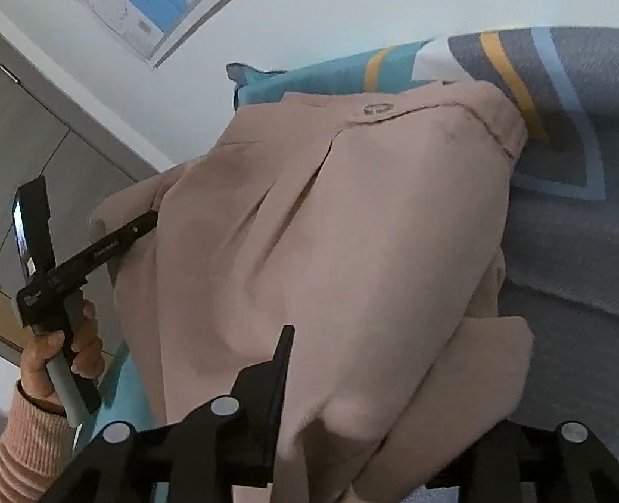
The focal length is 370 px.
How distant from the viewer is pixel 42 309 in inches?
10.62

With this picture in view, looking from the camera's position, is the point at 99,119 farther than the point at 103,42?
Yes

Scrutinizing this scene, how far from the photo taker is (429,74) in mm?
194

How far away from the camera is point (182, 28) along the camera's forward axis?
35.4 cm

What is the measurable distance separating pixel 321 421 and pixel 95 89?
1215mm

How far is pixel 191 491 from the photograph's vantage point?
5.3 cm

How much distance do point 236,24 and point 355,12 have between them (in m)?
0.145

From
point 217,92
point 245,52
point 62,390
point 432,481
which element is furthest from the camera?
point 217,92

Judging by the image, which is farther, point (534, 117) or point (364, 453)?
point (534, 117)

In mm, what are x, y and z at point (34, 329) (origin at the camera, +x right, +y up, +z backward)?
(-264, -73, -271)

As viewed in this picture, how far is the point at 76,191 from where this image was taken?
108.9 cm

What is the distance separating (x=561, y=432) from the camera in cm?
5.9

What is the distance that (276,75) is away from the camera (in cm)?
32.5

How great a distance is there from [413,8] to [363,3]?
3.8cm

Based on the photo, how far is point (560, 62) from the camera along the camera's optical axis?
127mm

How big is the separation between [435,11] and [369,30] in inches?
2.30

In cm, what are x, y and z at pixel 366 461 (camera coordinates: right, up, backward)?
(1.3, -5.0, -7.6)
